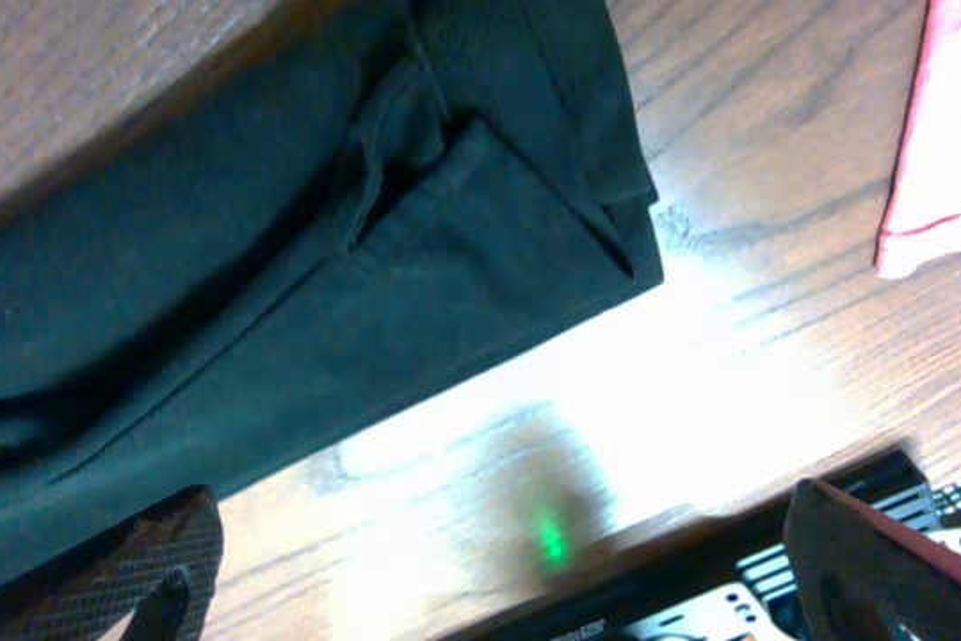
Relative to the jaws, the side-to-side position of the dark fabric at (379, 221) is 35 mm left.
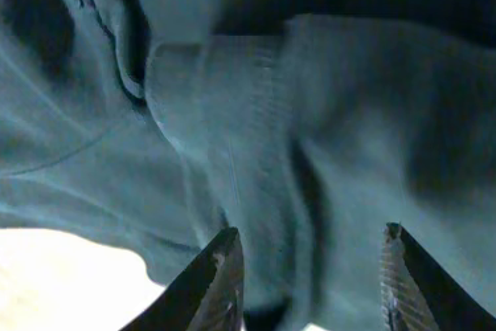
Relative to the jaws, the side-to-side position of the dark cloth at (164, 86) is 47 mm left.
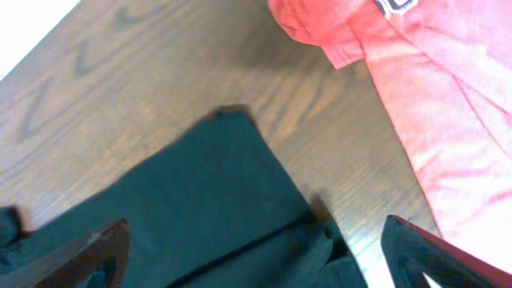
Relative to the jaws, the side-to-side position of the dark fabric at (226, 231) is 32 mm left.
